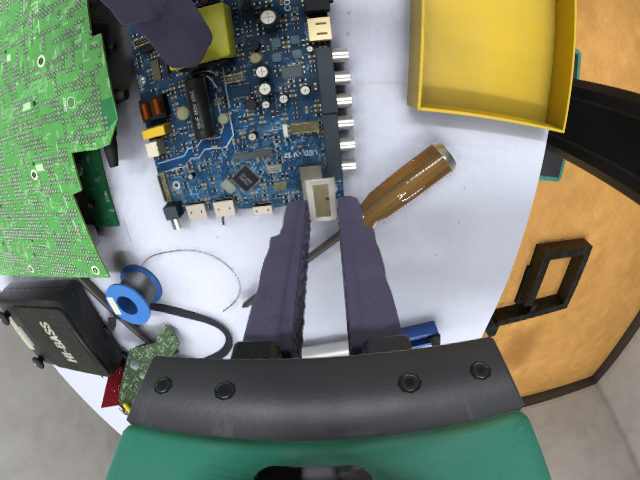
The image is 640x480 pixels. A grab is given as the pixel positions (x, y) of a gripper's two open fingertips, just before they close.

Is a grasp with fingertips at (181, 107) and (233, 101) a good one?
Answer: Yes

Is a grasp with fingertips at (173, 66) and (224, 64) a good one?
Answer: No

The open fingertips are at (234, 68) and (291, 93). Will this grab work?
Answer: No

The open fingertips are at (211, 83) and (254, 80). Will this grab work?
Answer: No

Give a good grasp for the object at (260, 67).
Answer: [[241, 82], [293, 76]]

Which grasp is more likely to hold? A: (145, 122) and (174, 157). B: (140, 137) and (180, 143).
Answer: B

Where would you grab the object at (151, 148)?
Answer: [[139, 148], [184, 123]]

